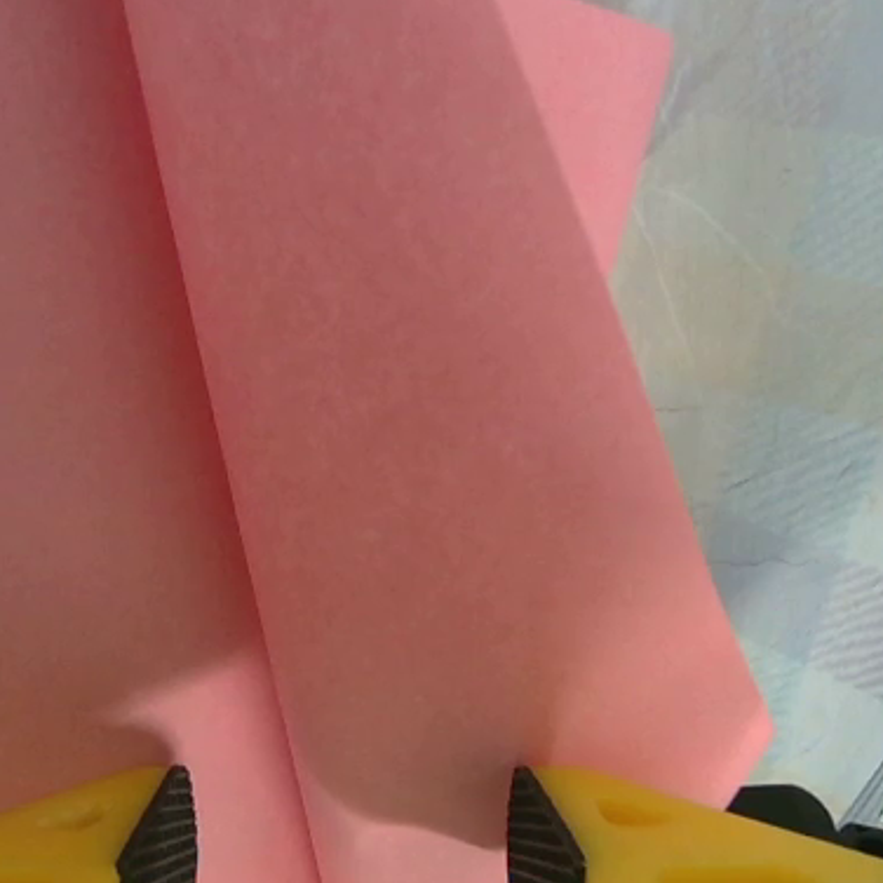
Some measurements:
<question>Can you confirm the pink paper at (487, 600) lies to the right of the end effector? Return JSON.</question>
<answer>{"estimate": true}</answer>
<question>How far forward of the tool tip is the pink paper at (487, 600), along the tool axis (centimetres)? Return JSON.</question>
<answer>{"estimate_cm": 0.6}</answer>
